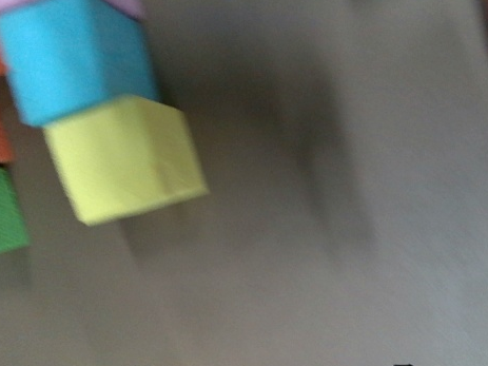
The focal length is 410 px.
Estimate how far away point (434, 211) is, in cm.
26.8
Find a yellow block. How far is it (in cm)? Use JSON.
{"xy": [123, 153], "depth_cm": 22.5}
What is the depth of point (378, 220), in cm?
27.4
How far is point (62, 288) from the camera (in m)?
0.314
